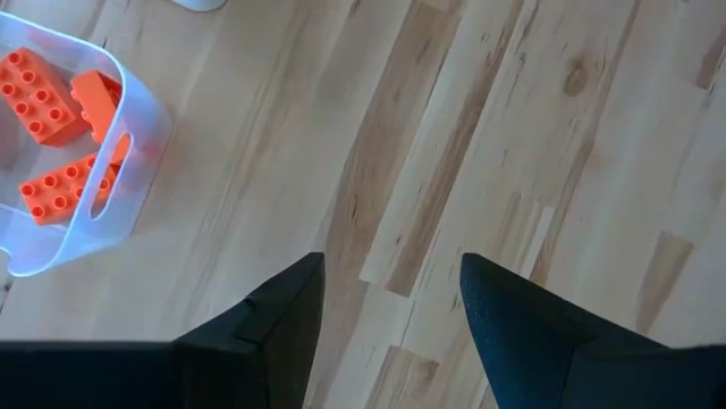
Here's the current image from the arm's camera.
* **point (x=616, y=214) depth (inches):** 12
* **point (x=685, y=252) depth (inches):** 12
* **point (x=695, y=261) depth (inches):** 12
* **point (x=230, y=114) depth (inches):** 11
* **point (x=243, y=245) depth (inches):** 11
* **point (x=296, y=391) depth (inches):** 3
